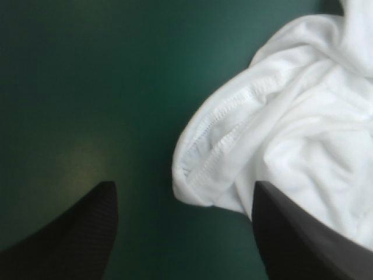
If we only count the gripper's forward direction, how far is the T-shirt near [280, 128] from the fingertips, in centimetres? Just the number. 4.7
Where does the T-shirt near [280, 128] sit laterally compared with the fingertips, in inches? right by 2.0
